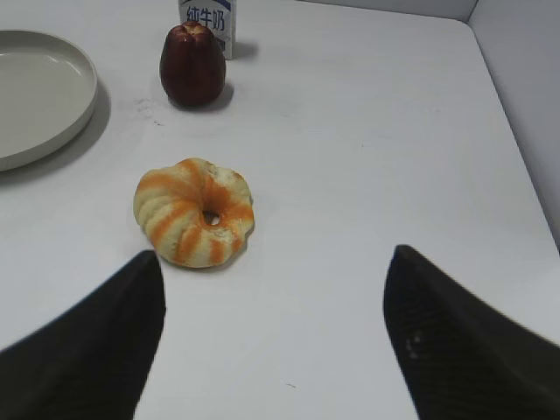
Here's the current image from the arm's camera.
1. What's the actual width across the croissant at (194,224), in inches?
That'd be about 3.8 in.
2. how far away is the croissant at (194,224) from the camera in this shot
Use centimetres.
About 34.6 cm.
